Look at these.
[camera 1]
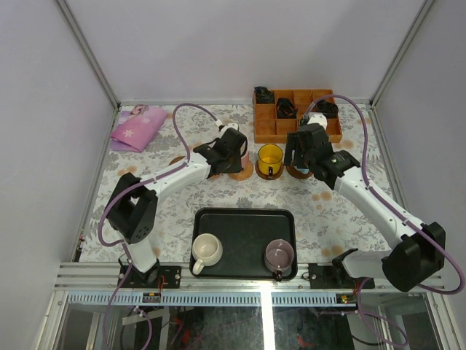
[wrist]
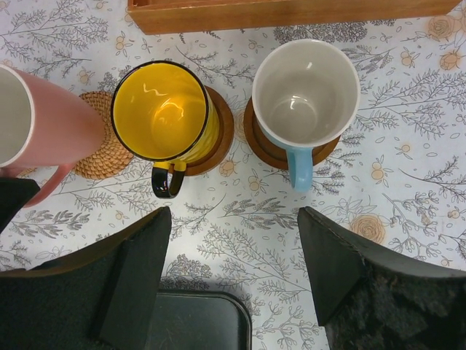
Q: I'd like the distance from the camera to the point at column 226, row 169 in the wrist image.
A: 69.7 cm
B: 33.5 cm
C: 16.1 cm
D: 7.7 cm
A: B
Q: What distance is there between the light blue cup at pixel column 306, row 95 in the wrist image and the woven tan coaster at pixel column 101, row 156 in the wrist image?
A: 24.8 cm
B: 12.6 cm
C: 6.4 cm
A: A
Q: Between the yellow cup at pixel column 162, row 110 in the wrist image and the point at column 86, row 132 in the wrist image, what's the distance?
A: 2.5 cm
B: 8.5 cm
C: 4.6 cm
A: B
